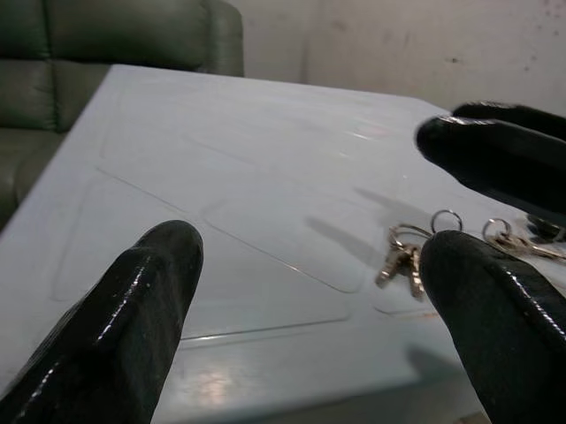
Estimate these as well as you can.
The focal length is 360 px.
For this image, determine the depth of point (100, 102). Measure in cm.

About 44.9 centimeters.

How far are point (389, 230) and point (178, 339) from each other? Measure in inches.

I'd say 8.0 inches.

